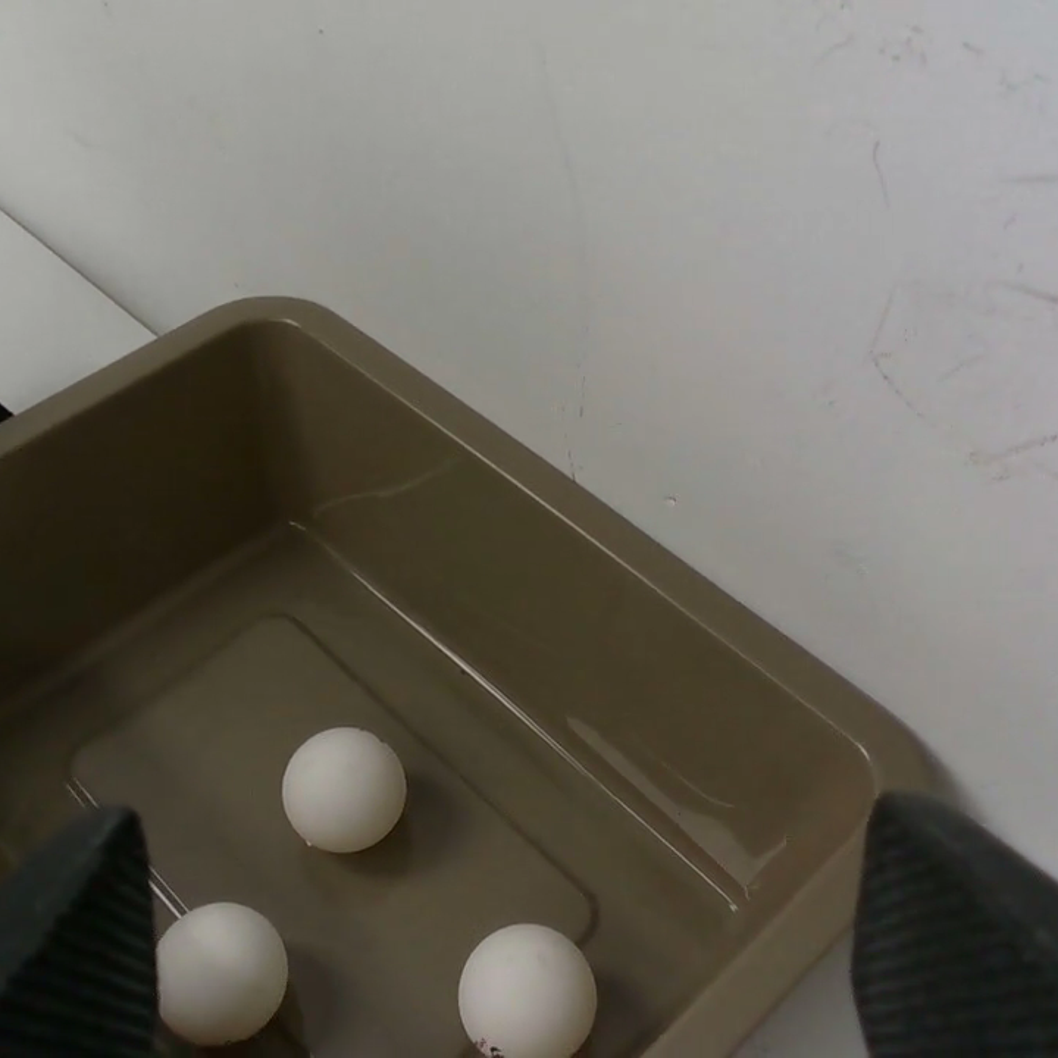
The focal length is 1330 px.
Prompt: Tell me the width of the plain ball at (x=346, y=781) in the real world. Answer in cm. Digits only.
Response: 3.9

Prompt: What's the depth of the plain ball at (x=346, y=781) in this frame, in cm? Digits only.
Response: 42.0

